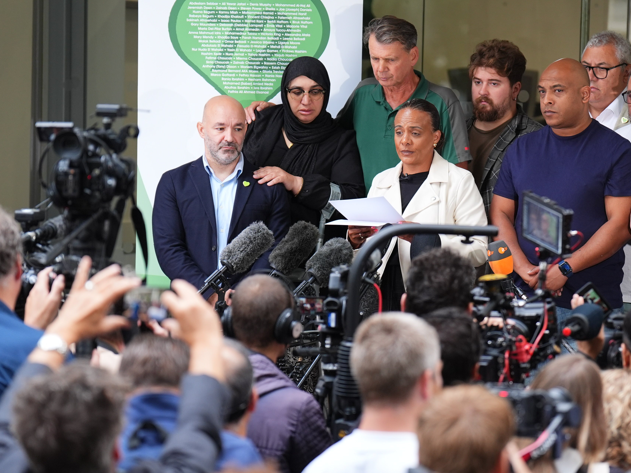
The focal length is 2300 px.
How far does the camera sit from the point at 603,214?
10244 mm

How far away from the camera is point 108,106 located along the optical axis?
6149 mm

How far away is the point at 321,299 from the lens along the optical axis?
279 inches

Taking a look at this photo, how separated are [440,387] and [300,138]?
19.6 feet

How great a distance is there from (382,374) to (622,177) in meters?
5.64

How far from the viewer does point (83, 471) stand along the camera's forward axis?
3.99 m

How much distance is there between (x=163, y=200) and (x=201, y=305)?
227 inches

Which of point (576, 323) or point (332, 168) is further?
point (332, 168)

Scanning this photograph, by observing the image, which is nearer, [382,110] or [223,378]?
[223,378]

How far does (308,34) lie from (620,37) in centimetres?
157

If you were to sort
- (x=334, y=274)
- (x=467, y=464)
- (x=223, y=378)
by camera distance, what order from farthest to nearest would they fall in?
(x=334, y=274) → (x=223, y=378) → (x=467, y=464)

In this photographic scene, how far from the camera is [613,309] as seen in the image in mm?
10120

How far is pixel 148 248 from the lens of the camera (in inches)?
398

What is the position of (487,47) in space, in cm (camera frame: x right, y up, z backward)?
(84, 92, -1120)

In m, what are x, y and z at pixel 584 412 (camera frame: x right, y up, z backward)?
(0.61, -0.40, -5.21)

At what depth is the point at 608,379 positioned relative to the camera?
575 cm

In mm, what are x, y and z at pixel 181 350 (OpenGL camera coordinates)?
(-280, -238, -4803)

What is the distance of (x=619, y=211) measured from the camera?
10.1 metres

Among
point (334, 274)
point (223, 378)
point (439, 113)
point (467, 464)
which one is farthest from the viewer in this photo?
point (439, 113)

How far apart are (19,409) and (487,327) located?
115 inches

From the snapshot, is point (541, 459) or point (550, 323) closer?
point (541, 459)

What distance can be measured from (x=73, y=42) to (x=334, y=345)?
8.70m

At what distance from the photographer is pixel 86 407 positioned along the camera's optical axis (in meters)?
4.00
